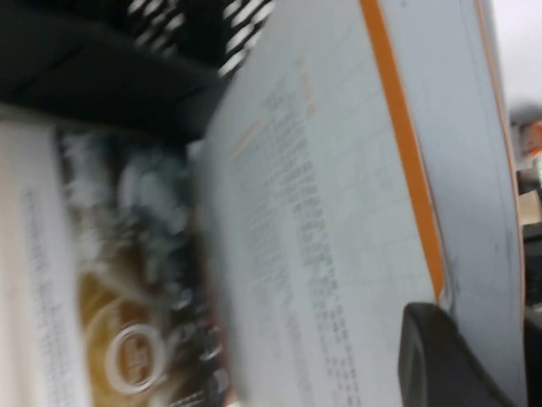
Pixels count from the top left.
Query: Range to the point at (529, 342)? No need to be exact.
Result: I'd say 10 cm.
